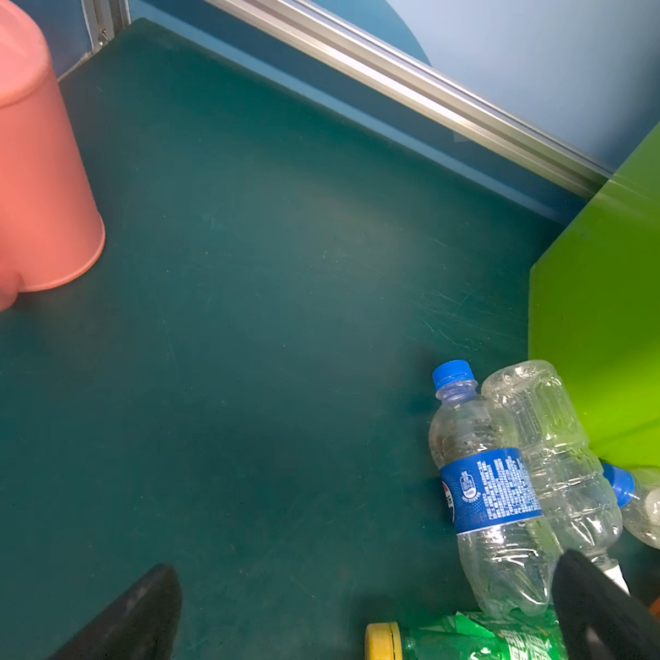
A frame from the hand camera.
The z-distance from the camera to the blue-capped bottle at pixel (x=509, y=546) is 22.4 centimetres.
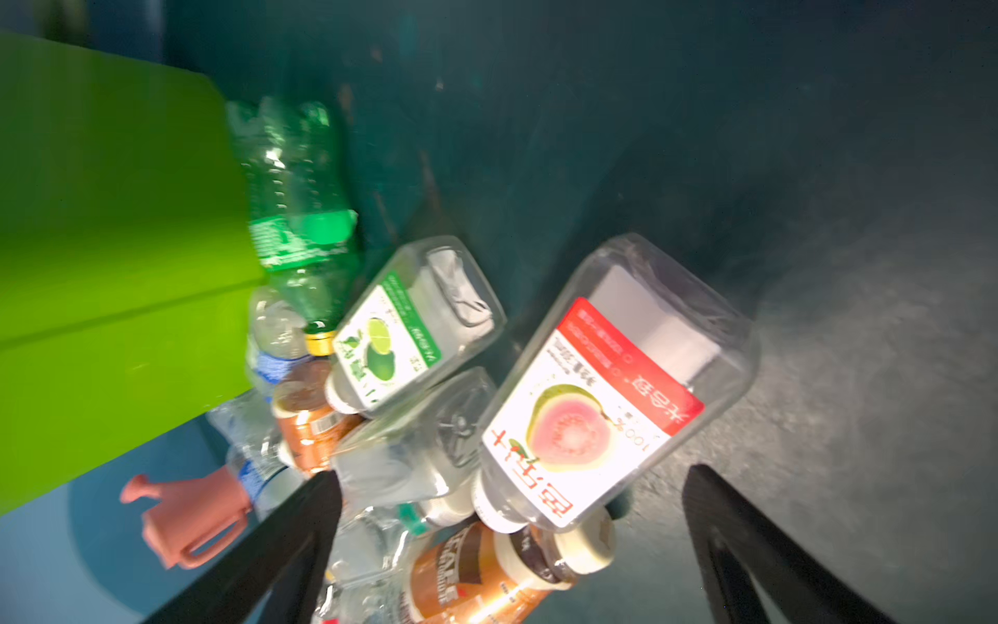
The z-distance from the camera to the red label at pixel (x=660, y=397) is 11.5 centimetres.
